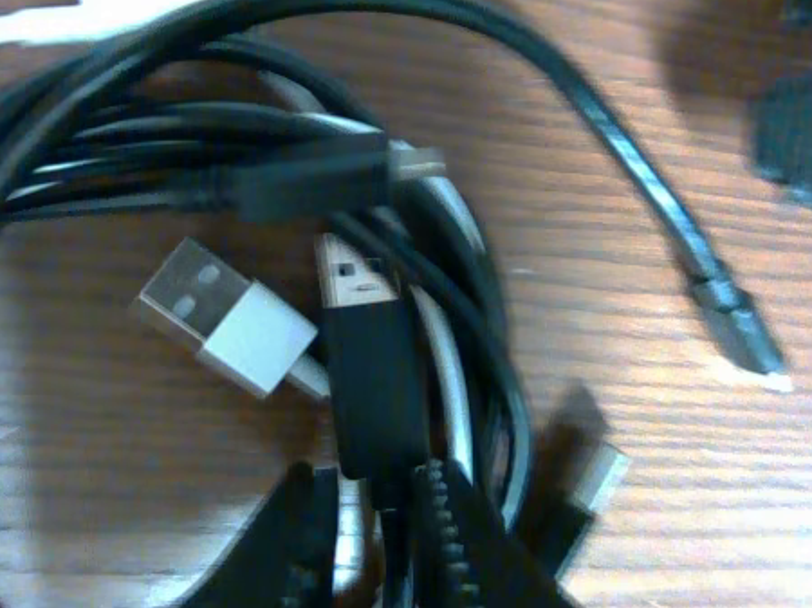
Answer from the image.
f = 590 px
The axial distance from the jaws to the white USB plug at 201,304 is 1.2 centimeters.
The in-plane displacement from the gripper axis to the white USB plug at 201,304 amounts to 2.7 centimeters to the left and 2.9 centimeters up.
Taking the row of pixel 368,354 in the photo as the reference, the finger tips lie below it.
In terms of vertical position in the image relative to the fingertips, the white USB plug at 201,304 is further up.
